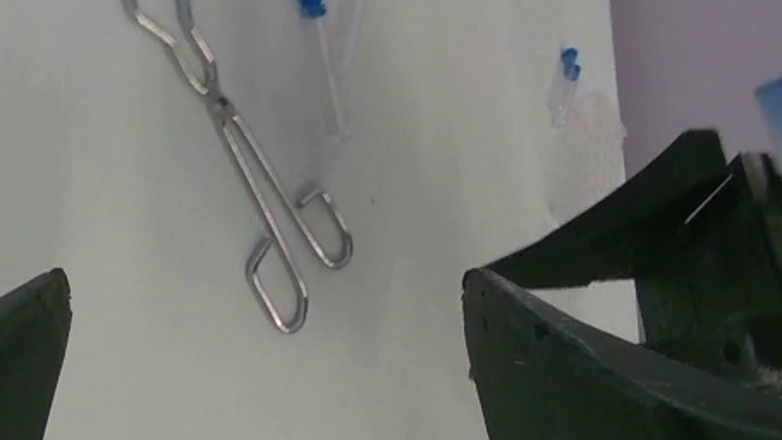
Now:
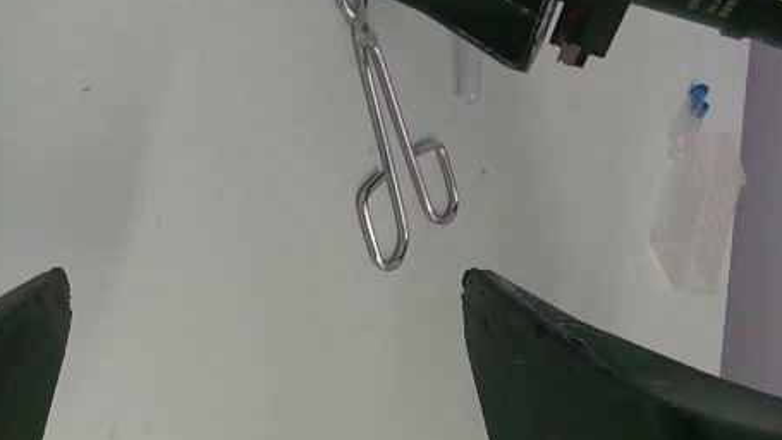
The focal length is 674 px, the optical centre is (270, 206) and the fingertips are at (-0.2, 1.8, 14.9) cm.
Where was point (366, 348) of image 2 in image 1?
[285, 415]
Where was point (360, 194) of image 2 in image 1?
[248, 266]
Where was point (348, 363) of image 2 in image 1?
[269, 438]
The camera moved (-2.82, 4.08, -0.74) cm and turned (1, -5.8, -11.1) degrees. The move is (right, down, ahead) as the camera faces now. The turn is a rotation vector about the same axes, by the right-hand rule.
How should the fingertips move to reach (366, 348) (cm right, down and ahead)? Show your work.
In image 1: (285, 415)
Lens distortion: small
Without the rotation = (285, 415) rotated by (-1, 5.8, 11.1) degrees = (311, 434)
Parallax in y = 434 − 348 = 86 px
Pixels from centre = 434 − 206 = 228 px
Depth = (focal length × move down − pixels from centre × move ahead) ÷ parallax = (674 × 4.08 − 228 × (-0.74)) ÷ 86 = (2749.92 − (-168.72)) ÷ 86 = 2918.64 ÷ 86 = 33.9 cm
Right of the camera = (x − centre x) × depth ÷ focal length = (366 − 270) × 33.9 ÷ 674 = 4.8 cm
Down from the camera = (y − centre y) × depth ÷ focal length = (348 − 206) × 33.9 ÷ 674 = 7.1 cm
Offset = (right, down, depth) − fingertips = (4.8, 7.1, 33.9) − (-0.2, 1.8, 14.9) = (5.0, 5.3, 19.0) cm
Between the fingers? no
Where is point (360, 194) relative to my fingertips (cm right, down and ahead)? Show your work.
In image 1: (248, 266)
Lens distortion: small
Without the rotation = (248, 266) rotated by (-1, 5.8, 11.1) degrees = (304, 279)
Parallax in y = 279 − 194 = 85 px
Pixels from centre = 279 − 206 = 73 px
Depth = (focal length × move down − pixels from centre × move ahead) ÷ parallax = (674 × 4.08 − 73 × (-0.74)) ÷ 85 = (2749.92 − (-54.02)) ÷ 85 = 2803.94 ÷ 85 = 33.0 cm
Right of the camera = (x − centre x) × depth ÷ focal length = (360 − 270) × 33.0 ÷ 674 = 4.4 cm
Down from the camera = (y − centre y) × depth ÷ focal length = (194 − 206) × 33.0 ÷ 674 = -0.6 cm
Offset = (right, down, depth) − fingertips = (4.4, -0.6, 33.0) − (-0.2, 1.8, 14.9) = (4.6, -2.4, 18.1) cm
Between the fingers? no
